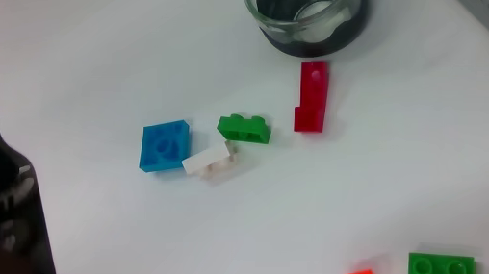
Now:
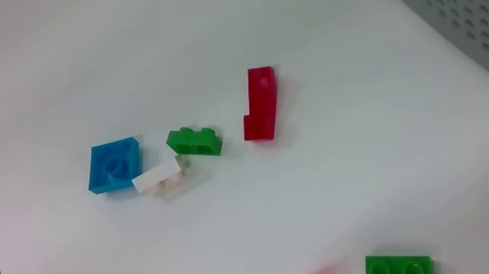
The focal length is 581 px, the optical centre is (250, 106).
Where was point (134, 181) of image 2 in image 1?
[183, 162]
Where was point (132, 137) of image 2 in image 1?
[183, 120]
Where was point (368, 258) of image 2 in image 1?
[411, 254]
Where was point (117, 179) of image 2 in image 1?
[167, 159]
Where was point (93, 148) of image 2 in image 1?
[145, 128]
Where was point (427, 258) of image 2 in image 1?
[471, 259]
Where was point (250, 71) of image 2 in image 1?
[304, 64]
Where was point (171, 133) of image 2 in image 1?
[222, 118]
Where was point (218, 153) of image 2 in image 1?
[267, 141]
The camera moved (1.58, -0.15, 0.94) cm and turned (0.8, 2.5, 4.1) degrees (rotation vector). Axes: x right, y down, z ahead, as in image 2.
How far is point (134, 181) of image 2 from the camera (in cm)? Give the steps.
In image 1: (183, 162)
Lens distortion: small
Corrected for the turn = (183, 162) rotated by (-0.8, -2.5, -4.1) degrees = (162, 176)
Disparity in x = 162 - 134 = 28 px
Pixels from centre = 162 - 250 = -88 px
Depth = (focal length · move right - pixels from centre · move ahead) / disparity = (581 · 1.58 - (-88) · 0.94) / 28 = (917.98 - (-82.72)) / 28 = 1000.7 / 28 = 35.7 cm
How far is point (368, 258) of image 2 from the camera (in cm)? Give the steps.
In image 1: (411, 254)
Lens distortion: small
Corrected for the turn = (411, 254) rotated by (-0.8, -2.5, -4.1) degrees = (395, 250)
Disparity in x = 395 - 368 = 27 px
Pixels from centre = 395 - 250 = 145 px
Depth = (focal length · move right - pixels from centre · move ahead) / disparity = (581 · 1.58 - 145 · 0.94) / 27 = (917.98 - 136.3) / 27 = 781.68 / 27 = 29.0 cm
